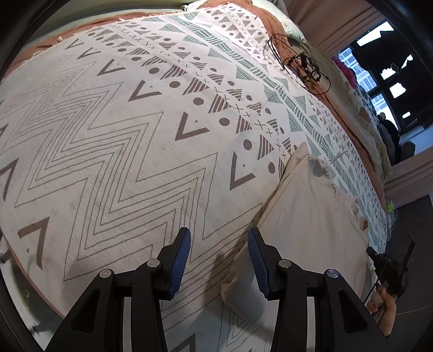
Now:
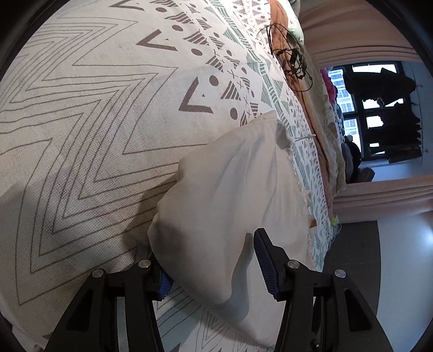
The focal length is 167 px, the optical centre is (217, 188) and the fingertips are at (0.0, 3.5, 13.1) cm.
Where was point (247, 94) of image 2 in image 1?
[277, 136]
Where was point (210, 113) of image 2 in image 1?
[253, 178]
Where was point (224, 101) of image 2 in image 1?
[261, 160]
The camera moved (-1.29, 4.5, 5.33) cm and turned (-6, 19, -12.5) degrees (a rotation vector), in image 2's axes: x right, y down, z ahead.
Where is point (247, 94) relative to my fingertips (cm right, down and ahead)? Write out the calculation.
Same point in image 1: (277, 136)
Lens distortion: too large to triangulate
Depth: about 23.4 cm
Right of the camera: about 4.8 cm
Down from the camera: about -15.1 cm
From the fingertips = (right, down, depth) - fingertips = (4.8, -15.1, 23.4) - (0.0, 3.5, 13.1) = (4.8, -18.6, 10.3) cm
If I closed now, would that point be between the fingertips? no
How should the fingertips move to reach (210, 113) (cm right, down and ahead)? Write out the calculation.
Same point in image 1: (253, 178)
Lens distortion: too large to triangulate
Depth: about 15.6 cm
Right of the camera: about -0.7 cm
Down from the camera: about -7.6 cm
From the fingertips = (right, down, depth) - fingertips = (-0.7, -7.6, 15.6) - (0.0, 3.5, 13.1) = (-0.7, -11.1, 2.5) cm
If I closed now, would that point be between the fingertips? no
